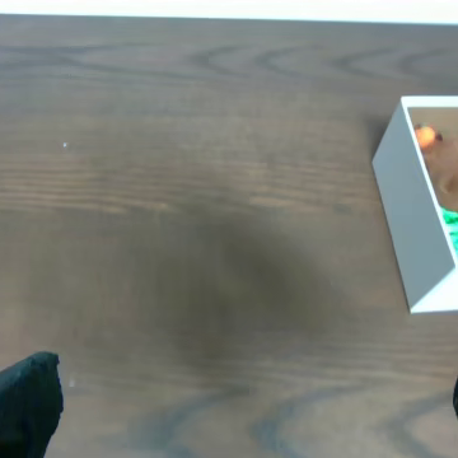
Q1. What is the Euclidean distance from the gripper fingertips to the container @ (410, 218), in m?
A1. 0.335

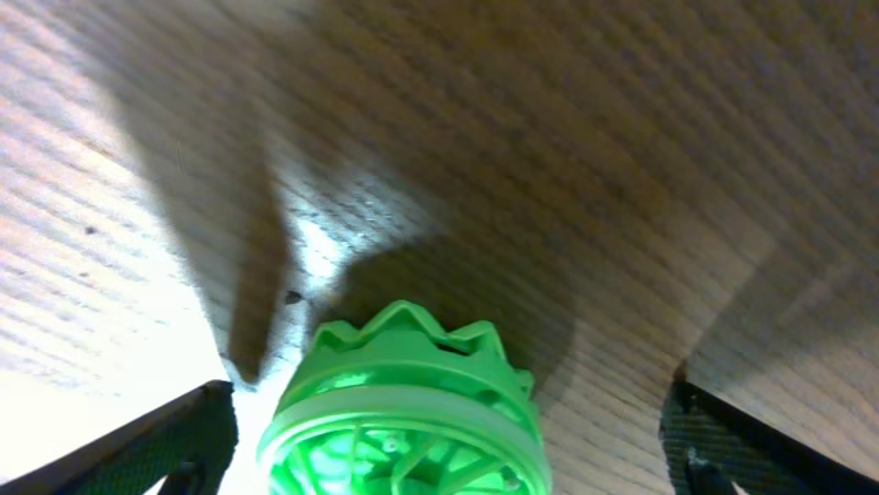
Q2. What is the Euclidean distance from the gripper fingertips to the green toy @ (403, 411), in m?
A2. 0.027

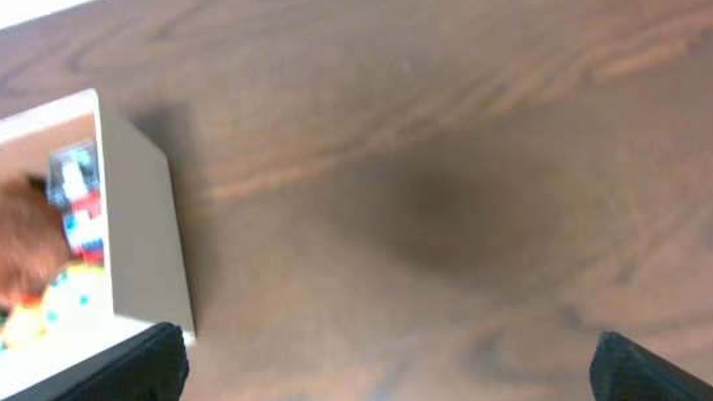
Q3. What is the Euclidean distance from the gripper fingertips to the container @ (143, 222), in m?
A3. 0.294

